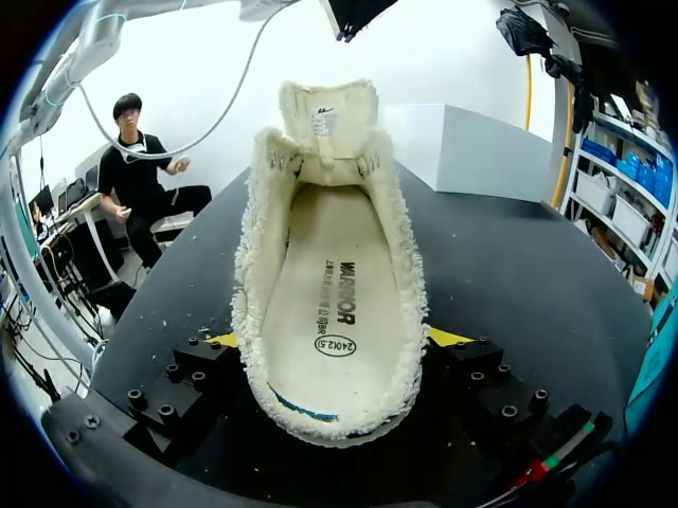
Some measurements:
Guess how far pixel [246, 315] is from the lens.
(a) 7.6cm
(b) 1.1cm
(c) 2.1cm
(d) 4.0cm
(a) 7.6cm
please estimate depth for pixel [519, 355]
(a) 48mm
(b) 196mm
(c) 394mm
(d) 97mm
(d) 97mm
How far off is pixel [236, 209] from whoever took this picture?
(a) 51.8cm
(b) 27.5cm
(b) 27.5cm
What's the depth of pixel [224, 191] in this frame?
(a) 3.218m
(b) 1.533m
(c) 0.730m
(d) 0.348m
(d) 0.348m
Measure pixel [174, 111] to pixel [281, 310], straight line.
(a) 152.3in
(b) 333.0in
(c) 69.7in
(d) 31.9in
(c) 69.7in
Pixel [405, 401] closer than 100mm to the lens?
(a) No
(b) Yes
(b) Yes
